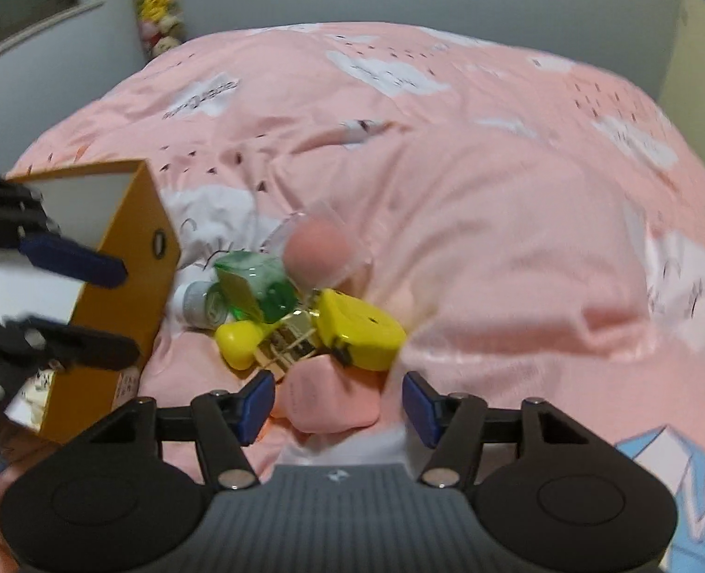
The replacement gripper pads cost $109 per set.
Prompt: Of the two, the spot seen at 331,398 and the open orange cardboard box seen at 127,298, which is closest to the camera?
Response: Out of the spot seen at 331,398 and the open orange cardboard box seen at 127,298, closest to the camera is the spot seen at 331,398.

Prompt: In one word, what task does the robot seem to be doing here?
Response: Grasping

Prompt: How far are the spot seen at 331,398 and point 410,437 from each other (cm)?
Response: The 3D distance between the spot seen at 331,398 and point 410,437 comes to 4.7 cm.

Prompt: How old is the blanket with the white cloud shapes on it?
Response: Can't tell from the photo.

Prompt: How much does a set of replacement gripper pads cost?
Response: A set of replacement gripper pads costs $109.

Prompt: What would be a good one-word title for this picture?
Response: Clutter

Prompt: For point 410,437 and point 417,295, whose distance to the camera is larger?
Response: Out of point 410,437 and point 417,295, the one further from the camera is point 417,295.

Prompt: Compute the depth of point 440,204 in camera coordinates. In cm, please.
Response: Looking through the camera, point 440,204 is about 22.8 cm away.

